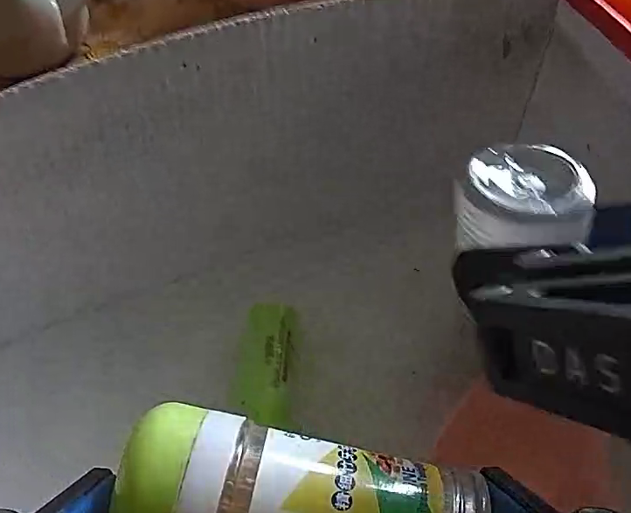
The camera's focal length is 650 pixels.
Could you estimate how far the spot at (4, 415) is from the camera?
8.3 inches
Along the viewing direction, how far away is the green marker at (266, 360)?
8.7 inches
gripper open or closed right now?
open, jaws spread apart
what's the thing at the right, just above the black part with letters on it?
a white can with a silver top
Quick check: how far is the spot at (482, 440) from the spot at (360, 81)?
4.9 inches
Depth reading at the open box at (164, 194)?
8.5 inches
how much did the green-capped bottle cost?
Can't tell the price from the photo.
